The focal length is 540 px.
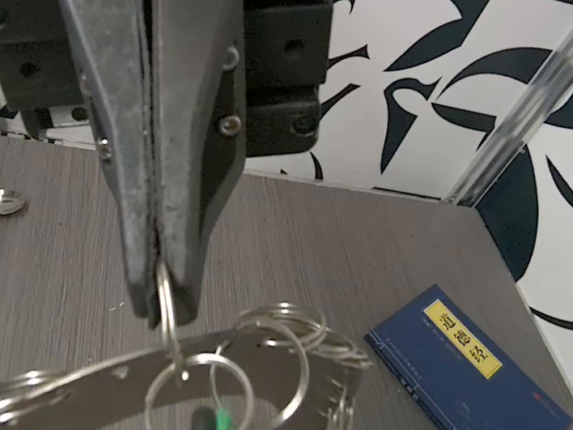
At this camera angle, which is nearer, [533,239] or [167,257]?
[167,257]

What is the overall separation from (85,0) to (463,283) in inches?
28.09

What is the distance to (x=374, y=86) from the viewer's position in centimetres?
77.2

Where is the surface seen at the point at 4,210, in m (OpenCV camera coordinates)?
(-0.308, -0.004, 0.555)

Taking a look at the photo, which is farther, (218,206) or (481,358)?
(481,358)

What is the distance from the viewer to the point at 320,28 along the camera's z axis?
0.523 feet

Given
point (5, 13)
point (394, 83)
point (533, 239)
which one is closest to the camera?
point (5, 13)

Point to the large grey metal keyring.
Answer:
(70,396)

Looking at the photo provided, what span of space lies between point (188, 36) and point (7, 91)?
0.235 ft

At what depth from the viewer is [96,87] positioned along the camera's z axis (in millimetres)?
113

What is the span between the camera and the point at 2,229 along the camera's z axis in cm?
54.7

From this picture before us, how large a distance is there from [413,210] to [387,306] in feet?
0.63

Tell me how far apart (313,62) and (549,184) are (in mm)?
729

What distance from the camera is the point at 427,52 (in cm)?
74.7

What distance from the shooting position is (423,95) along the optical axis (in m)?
0.80

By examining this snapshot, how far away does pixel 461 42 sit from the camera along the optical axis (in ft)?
2.45

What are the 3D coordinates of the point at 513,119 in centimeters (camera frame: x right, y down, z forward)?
(32.3, -13.4, 84.3)

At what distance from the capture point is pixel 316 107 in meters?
0.17
